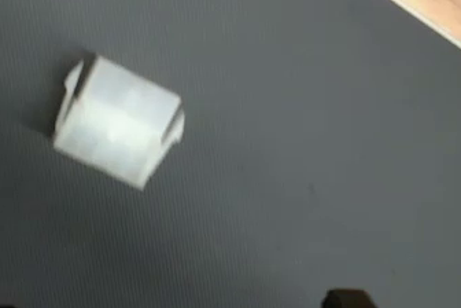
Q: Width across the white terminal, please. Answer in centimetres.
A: 3.0 centimetres.
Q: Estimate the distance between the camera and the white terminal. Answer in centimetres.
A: 21.2 centimetres.
